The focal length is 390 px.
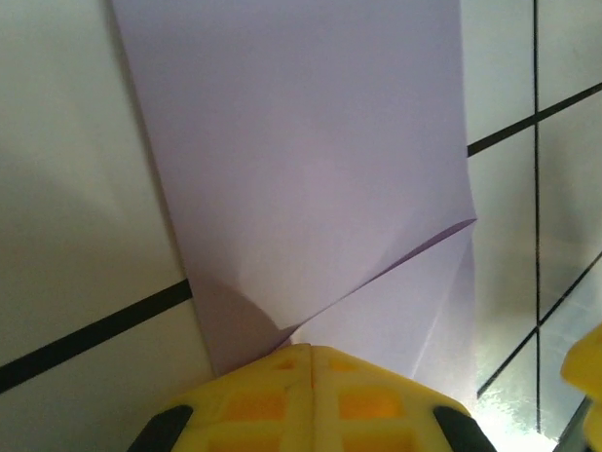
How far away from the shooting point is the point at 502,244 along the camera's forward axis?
5.93 inches

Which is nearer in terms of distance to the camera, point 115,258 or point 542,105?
point 115,258

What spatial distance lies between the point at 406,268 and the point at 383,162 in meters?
0.03

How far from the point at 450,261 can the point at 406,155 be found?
44 mm

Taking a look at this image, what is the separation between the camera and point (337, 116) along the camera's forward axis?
9.1 cm

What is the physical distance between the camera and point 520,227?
159 millimetres

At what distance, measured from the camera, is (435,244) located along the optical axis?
123mm

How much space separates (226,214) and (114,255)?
0.072 feet

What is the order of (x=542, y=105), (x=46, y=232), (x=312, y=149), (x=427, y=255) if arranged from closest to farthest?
(x=46, y=232) < (x=312, y=149) < (x=427, y=255) < (x=542, y=105)

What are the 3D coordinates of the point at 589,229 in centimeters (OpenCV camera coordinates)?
(16.1, 0.2, 21.2)

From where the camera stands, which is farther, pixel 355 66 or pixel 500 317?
pixel 500 317

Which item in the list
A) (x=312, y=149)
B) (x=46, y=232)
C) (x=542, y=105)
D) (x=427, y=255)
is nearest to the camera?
(x=46, y=232)

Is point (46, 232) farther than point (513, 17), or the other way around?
point (513, 17)

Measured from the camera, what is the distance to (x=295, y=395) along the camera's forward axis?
0.223 feet

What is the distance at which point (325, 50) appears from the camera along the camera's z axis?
8.6cm

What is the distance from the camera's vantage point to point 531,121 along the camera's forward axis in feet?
0.49

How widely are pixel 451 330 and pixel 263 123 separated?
0.337 ft

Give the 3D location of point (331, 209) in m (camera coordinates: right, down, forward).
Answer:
(0.007, -0.004, 0.094)

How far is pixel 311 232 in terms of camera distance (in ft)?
0.30

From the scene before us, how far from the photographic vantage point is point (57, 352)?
0.06 metres

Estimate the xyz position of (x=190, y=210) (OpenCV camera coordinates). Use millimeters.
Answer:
(-21, -3, 73)

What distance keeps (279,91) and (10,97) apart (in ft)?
0.15

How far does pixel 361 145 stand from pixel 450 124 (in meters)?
0.04
